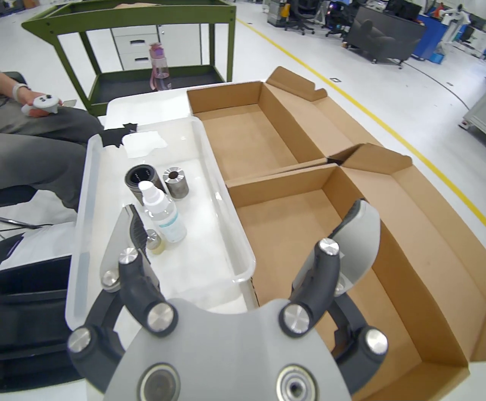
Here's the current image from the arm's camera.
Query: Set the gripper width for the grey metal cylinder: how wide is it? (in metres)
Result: 0.036
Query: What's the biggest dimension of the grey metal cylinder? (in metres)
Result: 0.062
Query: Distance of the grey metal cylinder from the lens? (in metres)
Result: 0.321
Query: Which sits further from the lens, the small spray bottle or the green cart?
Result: green cart
